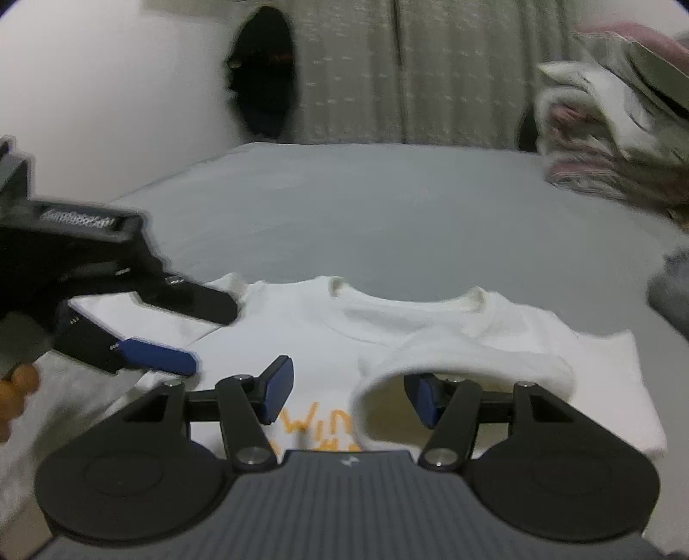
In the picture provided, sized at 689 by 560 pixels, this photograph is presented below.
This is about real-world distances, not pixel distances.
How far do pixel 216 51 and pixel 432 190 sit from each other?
233.1 cm

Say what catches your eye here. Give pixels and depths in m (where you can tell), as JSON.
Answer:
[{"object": "open cuff", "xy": [458, 371]}, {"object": "patterned curtain", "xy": [431, 73], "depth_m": 1.815}]

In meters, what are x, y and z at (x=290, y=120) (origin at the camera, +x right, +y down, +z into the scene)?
(-0.468, -1.342, 2.323)

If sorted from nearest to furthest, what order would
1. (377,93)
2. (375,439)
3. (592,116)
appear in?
(375,439) < (592,116) < (377,93)

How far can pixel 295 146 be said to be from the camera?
142.4 centimetres

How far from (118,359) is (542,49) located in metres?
2.514

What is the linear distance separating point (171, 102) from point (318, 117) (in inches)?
44.33

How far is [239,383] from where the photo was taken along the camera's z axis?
93 millimetres

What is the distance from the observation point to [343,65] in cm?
197.6

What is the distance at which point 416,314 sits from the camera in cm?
25.2

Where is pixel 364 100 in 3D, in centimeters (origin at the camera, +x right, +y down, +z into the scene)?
(12.3, -136.8, 208.1)

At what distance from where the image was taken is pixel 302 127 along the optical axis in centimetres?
232.9

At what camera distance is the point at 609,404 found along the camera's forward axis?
0.138 m

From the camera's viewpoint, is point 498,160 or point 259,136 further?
point 259,136

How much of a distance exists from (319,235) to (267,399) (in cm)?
34.9

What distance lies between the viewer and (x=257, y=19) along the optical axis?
1.765 meters

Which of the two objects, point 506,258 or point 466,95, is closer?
point 506,258

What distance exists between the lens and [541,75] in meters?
1.511
